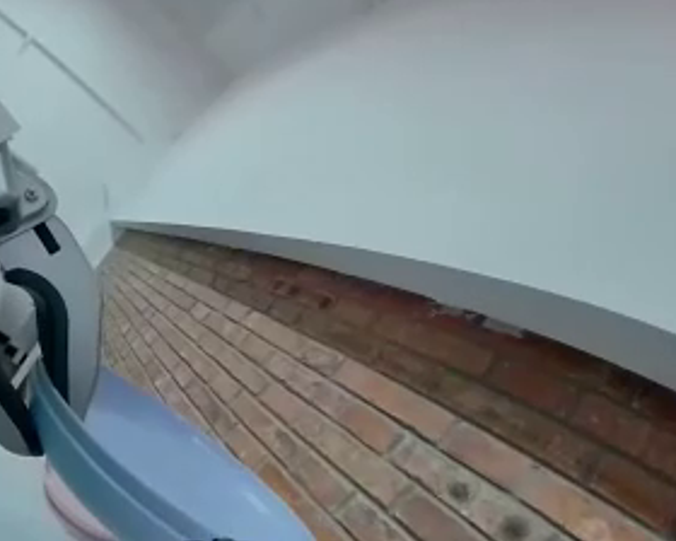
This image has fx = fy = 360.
Between the spot at column 76, row 182 and the spot at column 15, row 428, the object deeper in the scene is the spot at column 76, row 182.
The spot at column 467, row 59 appears at a camera distance of 959 mm.
From the lens, the spot at column 302, row 240 is about 803 mm away.
The camera sees the spot at column 271, row 336 at a depth of 868 mm.
Weighing the spot at column 143, row 348 against the spot at column 107, row 64 for camera distance, the nearer is the spot at column 143, row 348.
